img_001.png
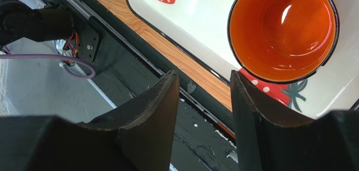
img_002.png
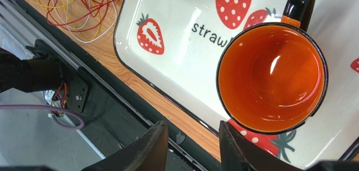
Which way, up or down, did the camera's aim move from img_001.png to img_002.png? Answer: up
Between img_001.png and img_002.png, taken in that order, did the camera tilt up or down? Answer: up
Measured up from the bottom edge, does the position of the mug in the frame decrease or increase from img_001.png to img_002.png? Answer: decrease
